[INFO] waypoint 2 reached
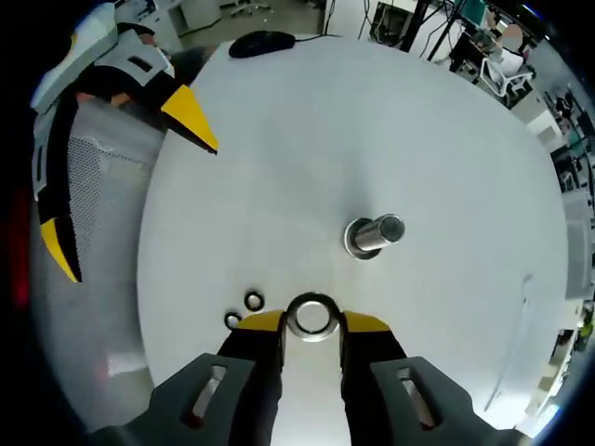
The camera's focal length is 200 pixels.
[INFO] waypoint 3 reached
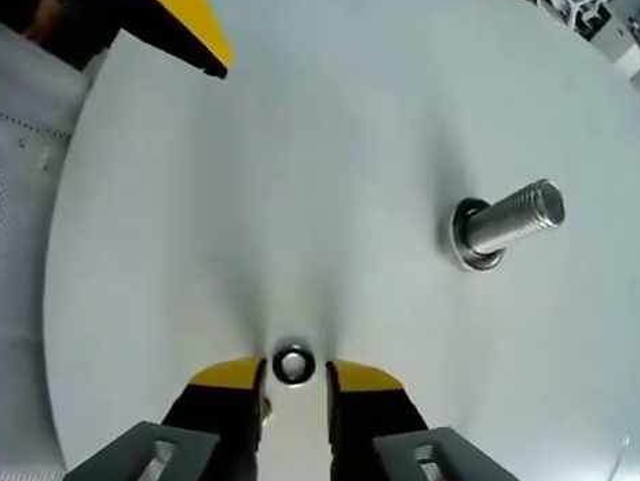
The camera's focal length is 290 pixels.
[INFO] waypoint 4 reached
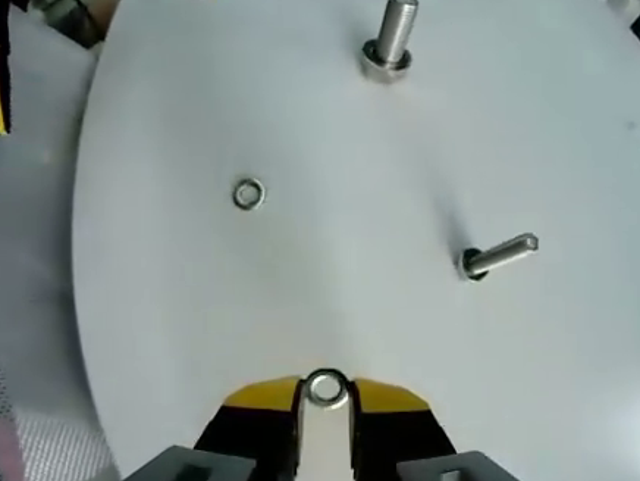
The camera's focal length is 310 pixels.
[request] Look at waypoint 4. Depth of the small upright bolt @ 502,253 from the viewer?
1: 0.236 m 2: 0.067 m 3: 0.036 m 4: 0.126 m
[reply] 4: 0.126 m
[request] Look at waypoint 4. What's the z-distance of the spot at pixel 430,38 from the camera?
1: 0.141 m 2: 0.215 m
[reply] 2: 0.215 m
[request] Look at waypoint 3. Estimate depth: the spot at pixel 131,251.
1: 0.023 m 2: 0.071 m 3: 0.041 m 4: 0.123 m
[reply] 4: 0.123 m
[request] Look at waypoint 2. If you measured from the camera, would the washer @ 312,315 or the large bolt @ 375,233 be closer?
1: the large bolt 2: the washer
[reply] 1: the large bolt
